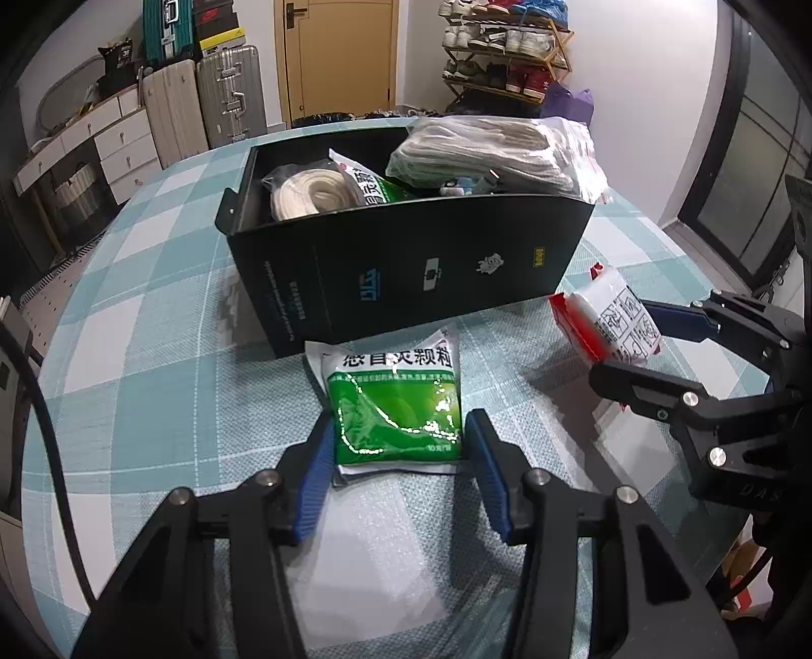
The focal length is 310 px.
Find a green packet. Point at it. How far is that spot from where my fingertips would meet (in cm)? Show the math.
Where the fingertips would meet: pixel (402, 416), depth ≈ 13.1 cm
Green packet: pixel (396, 403), depth ≈ 12.3 cm
Forward = object depth − fingertip depth = 12.3 − 13.1 = -0.8 cm
Right of the fingertips ≈ -0.3 cm
Down from the fingertips ≈ -0.7 cm
Straight-line distance = √(forward² + right² + down²) = √((-0.8)² + (-0.3)² + (-0.7)²) = 1.1 cm
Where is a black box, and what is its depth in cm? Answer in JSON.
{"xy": [339, 275], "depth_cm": 12.5}
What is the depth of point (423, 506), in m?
0.114
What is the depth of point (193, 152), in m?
1.224
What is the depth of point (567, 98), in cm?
84.7
